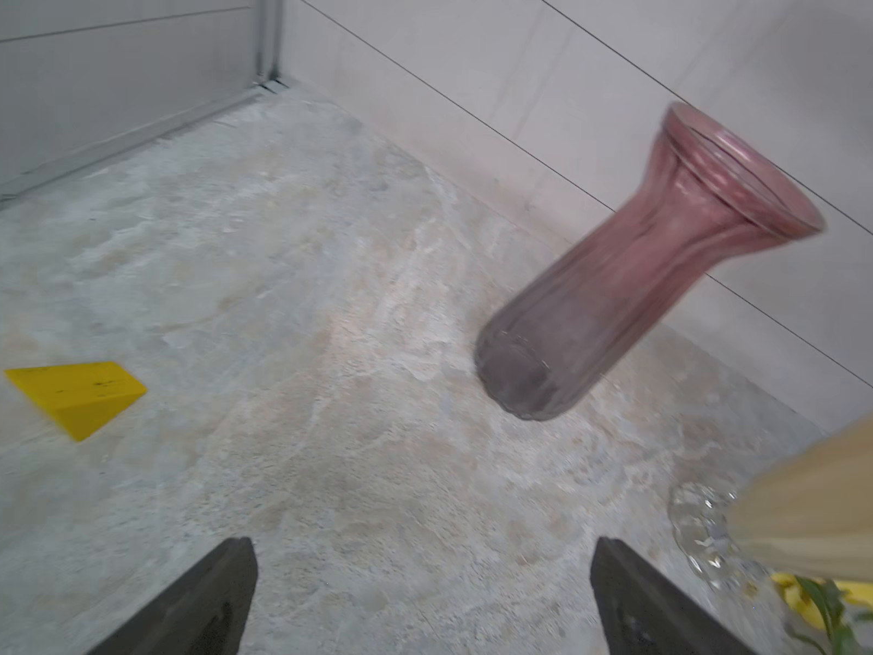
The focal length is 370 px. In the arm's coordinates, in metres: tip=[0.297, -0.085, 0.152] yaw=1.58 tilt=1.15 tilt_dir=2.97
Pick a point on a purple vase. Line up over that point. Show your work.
Purple vase: pixel (713, 206)
Where the gripper would land: (323, 595)
Gap right in the picture ≈ 0.127 m
Gap up in the picture ≈ 0.139 m
Picture right, in the arm's axes = (cos(yaw), sin(yaw)) = (cos(1.58), sin(1.58)) = (-0.009, 1.000)
Picture up, in the arm's axes = (-sin(yaw), cos(yaw)) = (-1.000, -0.009)
Move = gap right · picture right + gap up · picture up = 0.127 · (-0.009, 1.000) + 0.139 · (-1.000, -0.009) = (-0.140, 0.126) m
Goal = tip + move = (0.297, -0.085) + (-0.140, 0.126) = (0.157, 0.041) m
Length of the move = √((-0.140)² + 0.126²) = 0.188 m
Lined up already (within 0.02 m)? 0.188 ≥ 0.02, so no
